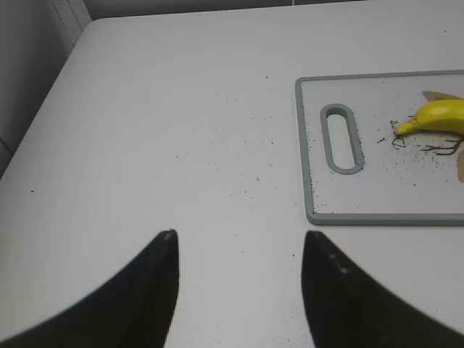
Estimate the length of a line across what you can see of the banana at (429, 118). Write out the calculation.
Physical size: about 3.1 cm
Opposite edges: (429, 102), (429, 130)
Size in the image = 130 - 102 = 28 px
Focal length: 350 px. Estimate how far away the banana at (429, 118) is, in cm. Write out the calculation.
Distance from the camera = focal length * physical size / size in the image = 350 * 3.1 / 28 = 38.8 cm
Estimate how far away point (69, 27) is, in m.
0.684
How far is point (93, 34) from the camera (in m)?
0.640
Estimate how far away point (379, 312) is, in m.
0.073
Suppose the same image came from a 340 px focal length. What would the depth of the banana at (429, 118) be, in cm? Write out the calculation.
Distance from the camera = focal length * physical size / size in the image = 340 * 3.1 / 28 = 37.6 cm
